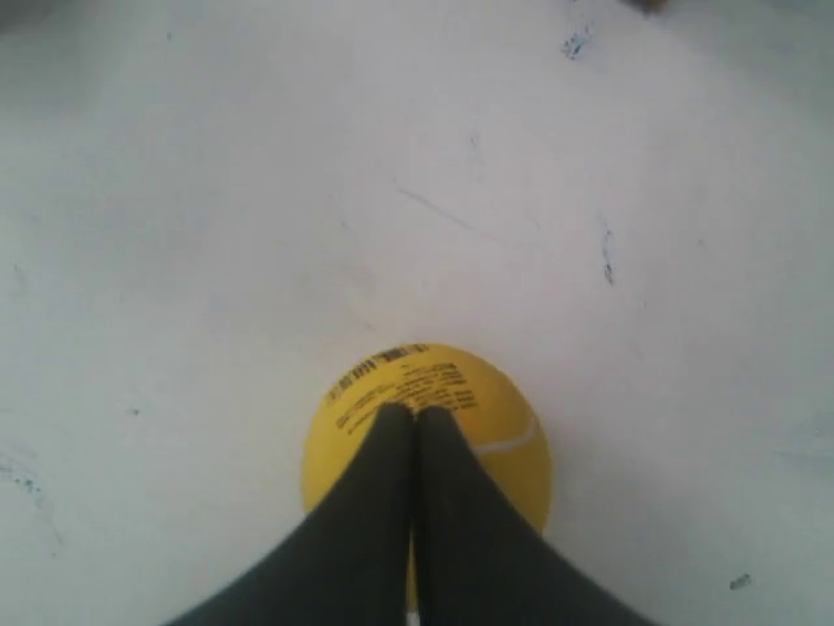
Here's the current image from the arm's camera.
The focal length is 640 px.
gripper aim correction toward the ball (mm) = right: 2, then up: 7
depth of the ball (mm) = 135
